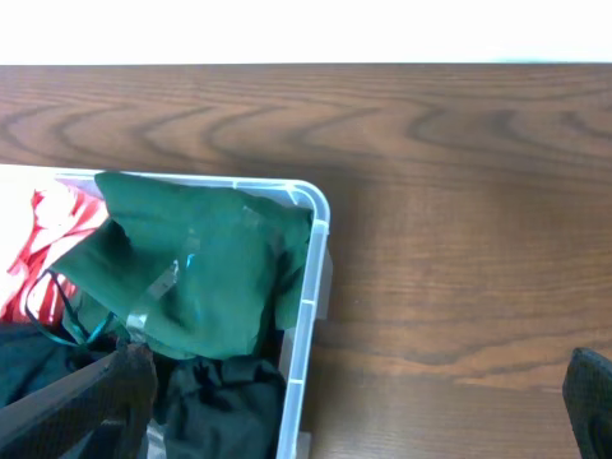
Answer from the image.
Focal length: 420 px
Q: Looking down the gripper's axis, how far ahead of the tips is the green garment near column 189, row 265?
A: 18.5cm or so.
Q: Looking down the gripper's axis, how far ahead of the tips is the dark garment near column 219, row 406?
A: 12.0cm or so.
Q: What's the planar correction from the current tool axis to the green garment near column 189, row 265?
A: It's 12.3cm left and 7.7cm down.
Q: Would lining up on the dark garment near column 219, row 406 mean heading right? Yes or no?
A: no
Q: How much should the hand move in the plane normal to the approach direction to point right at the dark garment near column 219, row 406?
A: You'd move 9.0cm left and 14.3cm down.
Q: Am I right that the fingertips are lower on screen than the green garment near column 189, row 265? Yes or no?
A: Yes.
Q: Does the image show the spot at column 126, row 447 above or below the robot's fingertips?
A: The spot at column 126, row 447 appears below the robot's fingertips in the image.
